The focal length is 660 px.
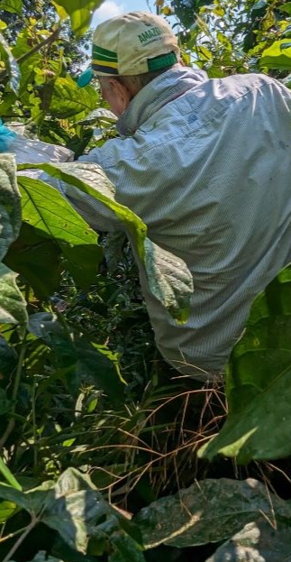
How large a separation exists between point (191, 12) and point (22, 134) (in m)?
1.61

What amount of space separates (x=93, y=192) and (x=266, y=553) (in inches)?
13.8

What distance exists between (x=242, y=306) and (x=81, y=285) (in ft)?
1.87

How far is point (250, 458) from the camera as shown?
14.4 inches

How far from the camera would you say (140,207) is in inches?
54.8

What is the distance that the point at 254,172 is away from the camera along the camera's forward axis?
1337 mm

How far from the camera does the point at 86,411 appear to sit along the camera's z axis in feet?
3.05

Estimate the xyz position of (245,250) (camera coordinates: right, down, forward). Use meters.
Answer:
(0.20, -0.06, 1.35)

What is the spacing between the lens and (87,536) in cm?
55

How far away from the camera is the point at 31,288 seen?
3.02 ft

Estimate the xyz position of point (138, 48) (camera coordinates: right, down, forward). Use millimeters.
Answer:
(-18, -589, 1638)

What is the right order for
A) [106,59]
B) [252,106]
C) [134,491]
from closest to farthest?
[134,491], [252,106], [106,59]

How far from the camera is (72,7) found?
401 mm

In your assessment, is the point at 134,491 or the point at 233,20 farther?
the point at 233,20

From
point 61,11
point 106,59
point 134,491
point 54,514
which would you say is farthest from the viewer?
point 106,59

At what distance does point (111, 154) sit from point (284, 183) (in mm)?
364

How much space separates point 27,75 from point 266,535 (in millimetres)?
1334

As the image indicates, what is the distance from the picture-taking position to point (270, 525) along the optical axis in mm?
598

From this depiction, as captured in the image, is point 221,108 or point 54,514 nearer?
point 54,514

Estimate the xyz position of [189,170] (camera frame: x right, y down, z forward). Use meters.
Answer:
(0.09, -0.23, 1.35)

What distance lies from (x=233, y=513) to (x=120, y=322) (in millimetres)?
756

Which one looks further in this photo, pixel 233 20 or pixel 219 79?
pixel 233 20

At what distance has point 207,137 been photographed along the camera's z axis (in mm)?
1369
